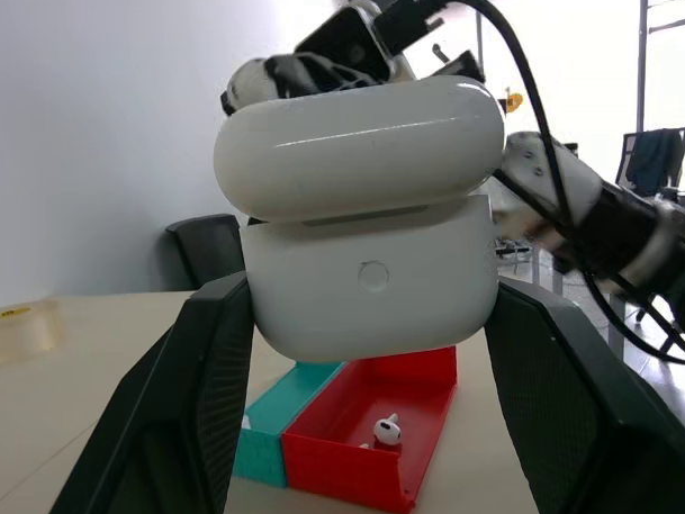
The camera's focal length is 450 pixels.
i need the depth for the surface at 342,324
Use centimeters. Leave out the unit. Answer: 8.8
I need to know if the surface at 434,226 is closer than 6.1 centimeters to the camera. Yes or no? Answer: no
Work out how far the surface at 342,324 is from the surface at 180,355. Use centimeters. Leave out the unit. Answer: 3.2
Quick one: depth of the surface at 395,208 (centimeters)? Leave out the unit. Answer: 8.5
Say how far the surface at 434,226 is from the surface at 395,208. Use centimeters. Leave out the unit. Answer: 0.8
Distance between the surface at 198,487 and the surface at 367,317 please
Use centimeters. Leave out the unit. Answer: 4.1
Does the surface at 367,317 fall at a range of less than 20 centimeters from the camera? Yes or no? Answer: yes
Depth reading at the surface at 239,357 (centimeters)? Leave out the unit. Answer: 8.2
